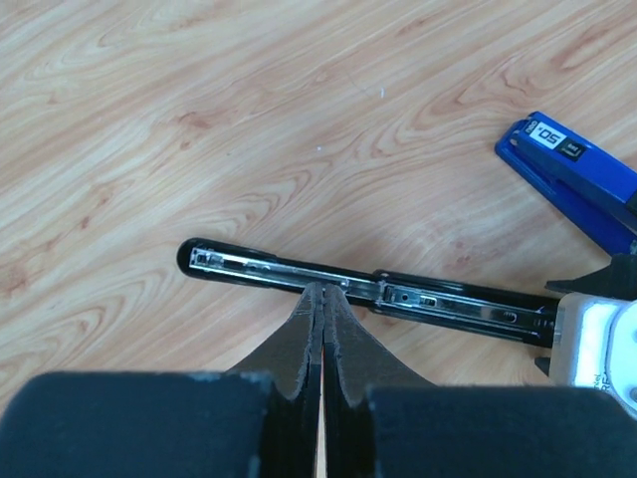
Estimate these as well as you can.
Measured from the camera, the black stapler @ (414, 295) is 29.2 centimetres away.
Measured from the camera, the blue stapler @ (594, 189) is 27.5 centimetres away.
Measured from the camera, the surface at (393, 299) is 29.4 centimetres away.
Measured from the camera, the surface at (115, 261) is 32.8 centimetres away.
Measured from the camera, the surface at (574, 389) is 3.4 centimetres away.
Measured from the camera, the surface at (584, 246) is 31.6 centimetres away.
